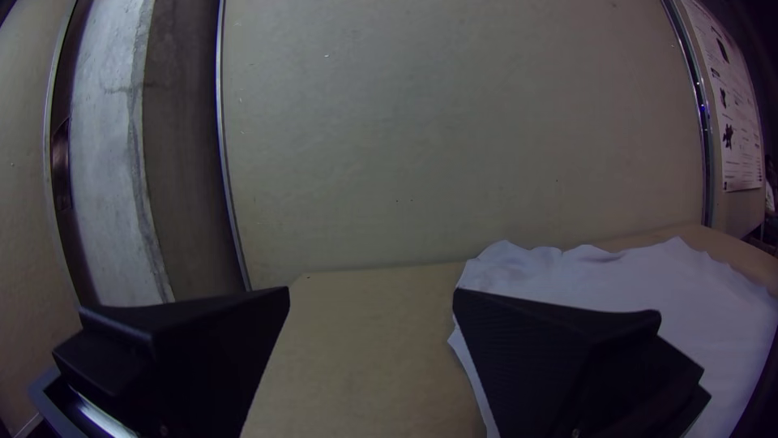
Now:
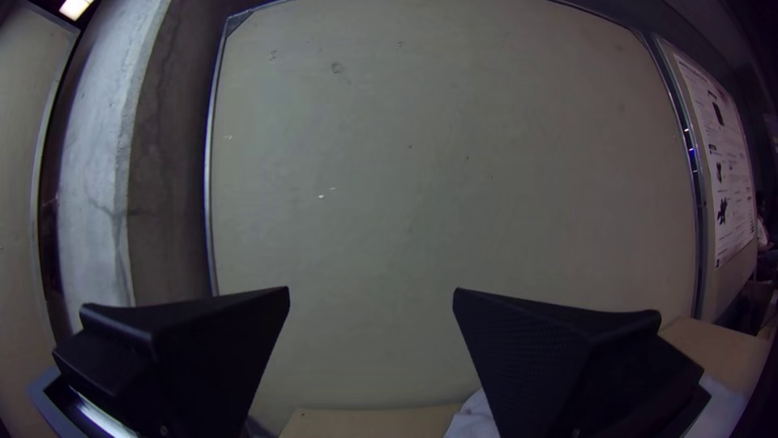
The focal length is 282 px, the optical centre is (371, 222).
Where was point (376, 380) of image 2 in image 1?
[384, 234]
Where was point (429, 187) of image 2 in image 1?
[427, 43]
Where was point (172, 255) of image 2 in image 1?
[183, 126]
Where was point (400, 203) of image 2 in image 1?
[400, 56]
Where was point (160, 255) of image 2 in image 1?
[172, 125]
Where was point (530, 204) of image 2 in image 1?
[525, 64]
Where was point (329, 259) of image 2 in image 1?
[334, 108]
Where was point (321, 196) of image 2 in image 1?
[326, 56]
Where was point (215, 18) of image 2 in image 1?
out of view
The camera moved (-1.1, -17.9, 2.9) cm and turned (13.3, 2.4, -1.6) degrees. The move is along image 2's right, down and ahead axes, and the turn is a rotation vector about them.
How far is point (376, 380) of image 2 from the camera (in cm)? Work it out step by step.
Same point in image 1: (384, 234)
Lens distortion: too large to triangulate
Depth by eye: about 53.5 cm
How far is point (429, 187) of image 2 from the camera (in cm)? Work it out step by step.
Same point in image 1: (427, 43)
Lens distortion: too large to triangulate
Depth by eye: about 53.6 cm
